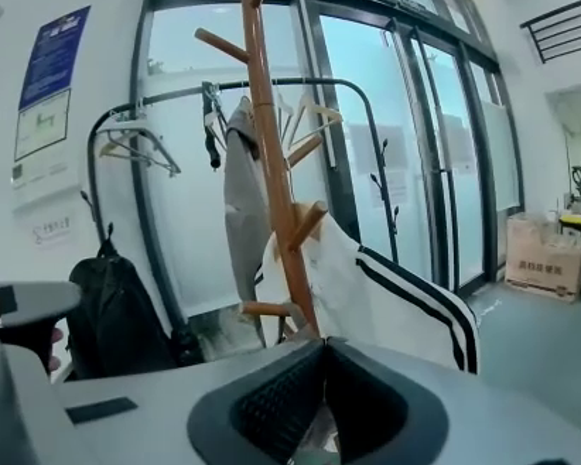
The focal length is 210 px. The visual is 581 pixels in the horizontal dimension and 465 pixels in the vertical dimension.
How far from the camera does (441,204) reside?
51.10 inches

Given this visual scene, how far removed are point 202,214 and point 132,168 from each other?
1.249 ft

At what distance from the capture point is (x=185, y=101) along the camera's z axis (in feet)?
3.092

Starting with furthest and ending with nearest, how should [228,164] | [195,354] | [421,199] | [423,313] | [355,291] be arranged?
1. [421,199]
2. [195,354]
3. [228,164]
4. [355,291]
5. [423,313]

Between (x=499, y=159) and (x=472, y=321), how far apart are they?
8.491 ft

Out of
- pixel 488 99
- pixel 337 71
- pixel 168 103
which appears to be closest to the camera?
pixel 168 103

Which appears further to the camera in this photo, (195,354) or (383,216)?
(383,216)

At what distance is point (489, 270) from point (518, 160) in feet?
4.985

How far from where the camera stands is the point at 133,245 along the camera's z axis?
2.612 feet

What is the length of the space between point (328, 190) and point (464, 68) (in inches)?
78.67

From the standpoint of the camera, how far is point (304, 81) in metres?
0.683

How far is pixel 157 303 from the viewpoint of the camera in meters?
0.884

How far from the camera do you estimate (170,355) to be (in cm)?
59.3

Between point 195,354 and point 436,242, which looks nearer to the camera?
point 195,354

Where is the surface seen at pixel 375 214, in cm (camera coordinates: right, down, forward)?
(50.7, -11.2, 120.9)

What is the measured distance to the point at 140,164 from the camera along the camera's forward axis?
855 millimetres

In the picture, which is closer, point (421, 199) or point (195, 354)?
point (195, 354)

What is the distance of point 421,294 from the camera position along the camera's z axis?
0.192m

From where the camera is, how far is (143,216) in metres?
0.874

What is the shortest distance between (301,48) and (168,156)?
0.958 m

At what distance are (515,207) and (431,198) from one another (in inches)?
66.06

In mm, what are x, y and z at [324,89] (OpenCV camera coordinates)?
(163, -787, 1032)

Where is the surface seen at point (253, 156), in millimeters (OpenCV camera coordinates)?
(-92, -183, 503)
